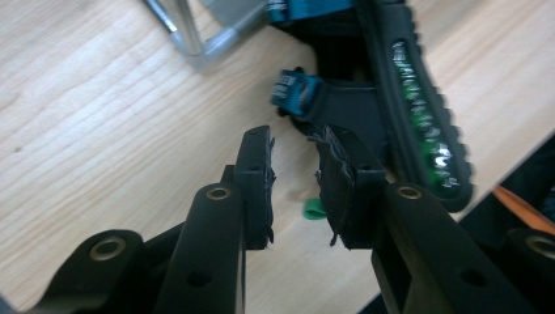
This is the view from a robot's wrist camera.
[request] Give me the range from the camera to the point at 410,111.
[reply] 130 mm.
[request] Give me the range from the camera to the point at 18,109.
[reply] 179 mm.
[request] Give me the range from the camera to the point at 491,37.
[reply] 215 mm.
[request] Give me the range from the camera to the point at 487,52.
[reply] 214 mm.
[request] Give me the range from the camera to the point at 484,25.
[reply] 214 mm.
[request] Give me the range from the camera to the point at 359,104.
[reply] 130 mm.
